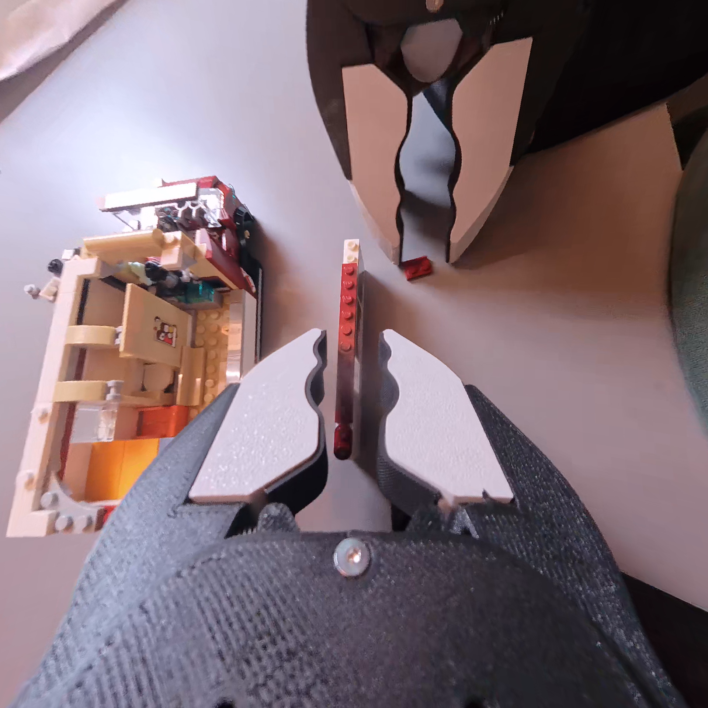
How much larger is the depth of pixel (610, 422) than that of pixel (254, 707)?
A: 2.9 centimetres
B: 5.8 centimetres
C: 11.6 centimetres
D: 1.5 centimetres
C: 11.6 centimetres
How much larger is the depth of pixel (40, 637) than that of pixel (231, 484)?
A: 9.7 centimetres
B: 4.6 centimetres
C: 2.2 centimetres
A: 9.7 centimetres
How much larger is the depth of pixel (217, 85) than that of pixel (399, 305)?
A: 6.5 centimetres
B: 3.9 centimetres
A: 6.5 centimetres
